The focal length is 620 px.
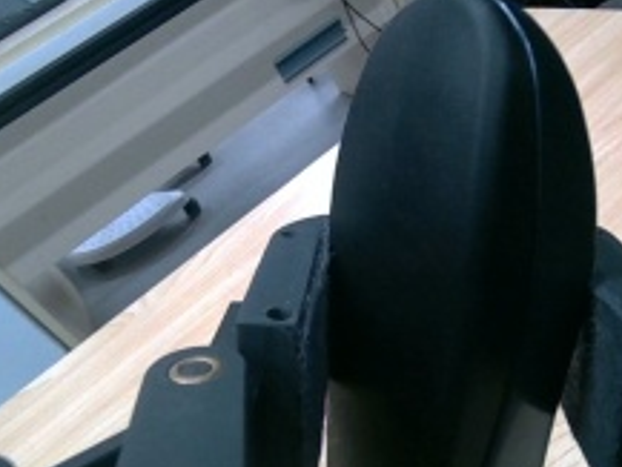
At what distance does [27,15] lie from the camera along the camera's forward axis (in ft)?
5.074

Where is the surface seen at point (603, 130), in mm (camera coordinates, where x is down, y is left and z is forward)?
(-74, -210, 427)

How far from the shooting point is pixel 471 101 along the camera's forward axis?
0.222 feet

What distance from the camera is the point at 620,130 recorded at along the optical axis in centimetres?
41.8

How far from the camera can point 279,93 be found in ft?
5.388

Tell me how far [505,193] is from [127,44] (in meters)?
1.147

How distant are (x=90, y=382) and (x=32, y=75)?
0.728 meters

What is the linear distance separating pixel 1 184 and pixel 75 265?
686 mm

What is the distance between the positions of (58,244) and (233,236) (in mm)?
1054

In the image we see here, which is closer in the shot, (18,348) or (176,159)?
(18,348)

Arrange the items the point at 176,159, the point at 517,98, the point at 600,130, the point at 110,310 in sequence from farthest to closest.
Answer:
the point at 110,310, the point at 176,159, the point at 600,130, the point at 517,98

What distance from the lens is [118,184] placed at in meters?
1.525

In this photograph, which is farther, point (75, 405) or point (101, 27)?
point (101, 27)

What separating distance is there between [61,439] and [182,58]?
1.180 metres

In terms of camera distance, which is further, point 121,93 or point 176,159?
point 176,159

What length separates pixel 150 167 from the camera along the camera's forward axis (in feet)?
5.113

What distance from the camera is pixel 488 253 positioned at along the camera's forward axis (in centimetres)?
6.6

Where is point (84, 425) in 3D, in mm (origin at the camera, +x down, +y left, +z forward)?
(138, 161, 463)

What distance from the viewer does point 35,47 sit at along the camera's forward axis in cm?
123.2

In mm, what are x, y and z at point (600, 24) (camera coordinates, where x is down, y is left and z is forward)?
(-192, -265, 544)

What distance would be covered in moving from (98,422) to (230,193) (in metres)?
1.625

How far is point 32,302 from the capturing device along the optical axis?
146.1 cm

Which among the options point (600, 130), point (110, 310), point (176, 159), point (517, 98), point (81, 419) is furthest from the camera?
point (110, 310)
